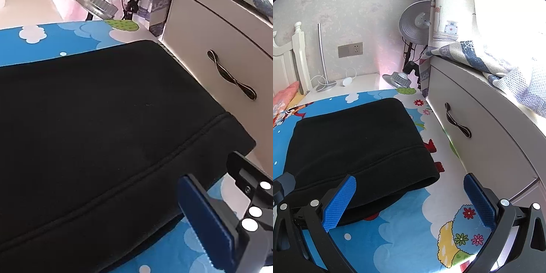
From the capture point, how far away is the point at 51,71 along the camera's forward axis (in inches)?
10.22

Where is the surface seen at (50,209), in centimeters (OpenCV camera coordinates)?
(-6.6, 6.0, 16.8)

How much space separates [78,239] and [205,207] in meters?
0.11

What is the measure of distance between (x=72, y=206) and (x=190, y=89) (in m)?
0.20

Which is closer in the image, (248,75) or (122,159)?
(122,159)

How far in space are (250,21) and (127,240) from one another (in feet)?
1.10

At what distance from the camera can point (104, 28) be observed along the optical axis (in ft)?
1.60

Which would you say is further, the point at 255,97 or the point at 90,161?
the point at 255,97

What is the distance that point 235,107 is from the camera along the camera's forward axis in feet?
1.23

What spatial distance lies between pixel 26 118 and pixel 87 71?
0.10 meters

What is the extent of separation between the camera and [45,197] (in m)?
0.17

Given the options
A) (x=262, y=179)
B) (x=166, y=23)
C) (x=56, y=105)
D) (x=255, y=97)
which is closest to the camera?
(x=262, y=179)

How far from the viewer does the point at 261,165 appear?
1.136ft

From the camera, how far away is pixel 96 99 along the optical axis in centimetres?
24.8

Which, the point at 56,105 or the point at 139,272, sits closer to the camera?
the point at 139,272

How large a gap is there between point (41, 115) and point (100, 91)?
7.3 centimetres

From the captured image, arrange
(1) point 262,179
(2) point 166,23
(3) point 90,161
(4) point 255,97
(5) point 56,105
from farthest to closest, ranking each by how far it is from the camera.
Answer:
(2) point 166,23, (4) point 255,97, (5) point 56,105, (3) point 90,161, (1) point 262,179

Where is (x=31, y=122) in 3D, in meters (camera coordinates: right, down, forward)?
(-0.106, -0.013, 0.215)

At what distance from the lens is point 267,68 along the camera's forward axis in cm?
29.6

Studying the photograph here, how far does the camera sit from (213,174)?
0.21m

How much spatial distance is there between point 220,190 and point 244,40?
0.753 feet

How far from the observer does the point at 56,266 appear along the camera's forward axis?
0.14 m

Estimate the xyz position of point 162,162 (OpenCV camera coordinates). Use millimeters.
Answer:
(24, 24, 210)
